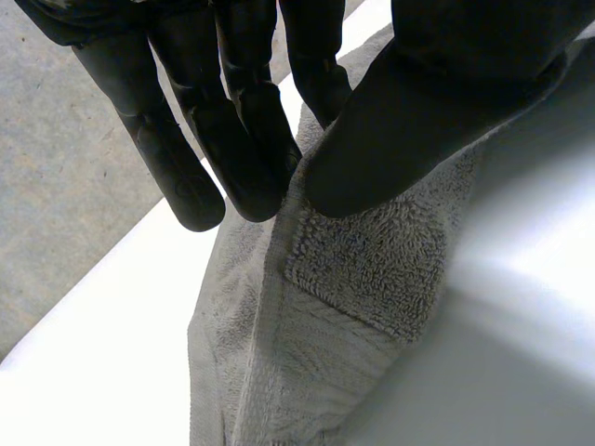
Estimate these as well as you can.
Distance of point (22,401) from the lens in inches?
18.6 inches or so.
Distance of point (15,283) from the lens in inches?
24.2 inches or so.
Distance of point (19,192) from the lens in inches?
23.3 inches or so.
